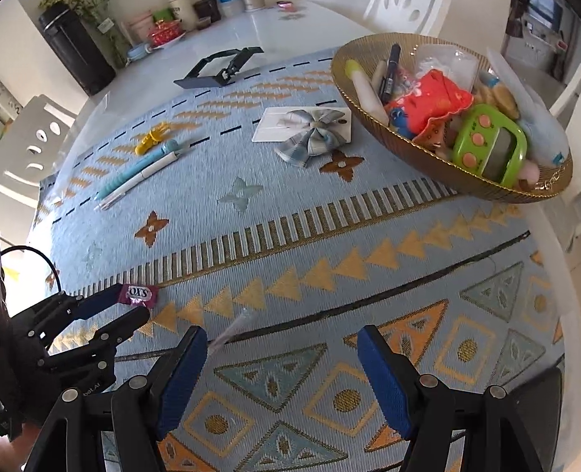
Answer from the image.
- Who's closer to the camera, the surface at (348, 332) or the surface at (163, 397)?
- the surface at (163, 397)
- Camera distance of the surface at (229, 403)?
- roughly 0.156 m
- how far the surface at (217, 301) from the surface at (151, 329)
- roughly 0.070 m
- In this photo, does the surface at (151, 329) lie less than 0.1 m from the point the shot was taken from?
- no
